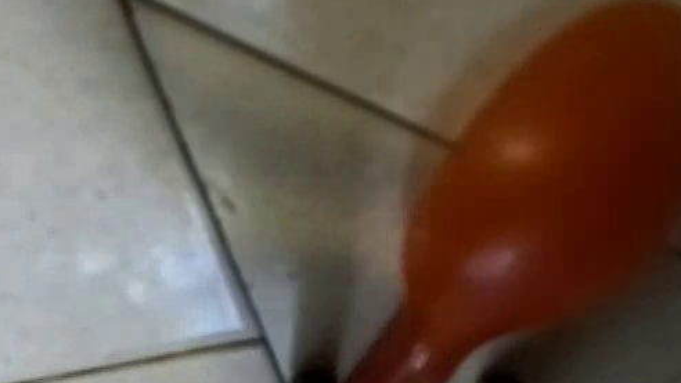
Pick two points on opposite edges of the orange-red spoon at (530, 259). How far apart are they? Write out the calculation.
Physical span ≈ 2.8 cm
Edges: (436, 168), (582, 310)
Apparent span = √((582 - 436)² + (310 - 168)²) = 204 px
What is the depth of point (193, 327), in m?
0.16
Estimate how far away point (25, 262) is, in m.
0.15
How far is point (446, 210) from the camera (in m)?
0.13
